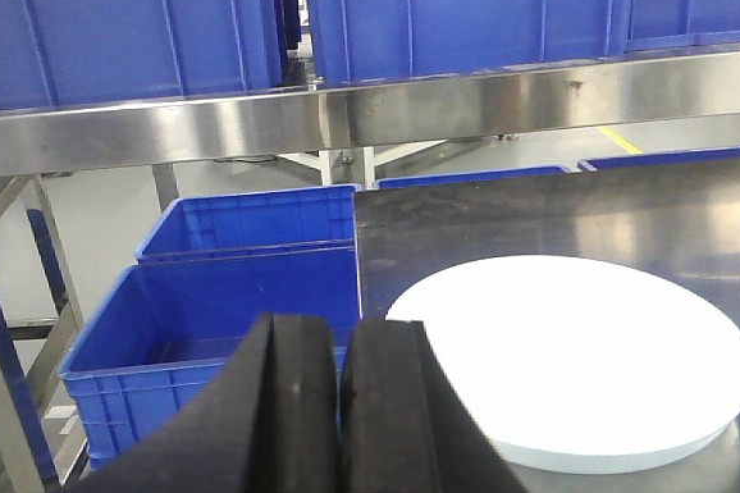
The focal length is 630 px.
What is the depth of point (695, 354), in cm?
32.9
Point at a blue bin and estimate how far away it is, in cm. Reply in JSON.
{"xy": [56, 24], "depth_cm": 63.8}
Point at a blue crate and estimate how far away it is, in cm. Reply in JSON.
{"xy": [409, 9], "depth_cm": 64.2}
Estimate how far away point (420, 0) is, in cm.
64.0
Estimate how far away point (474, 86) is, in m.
0.60
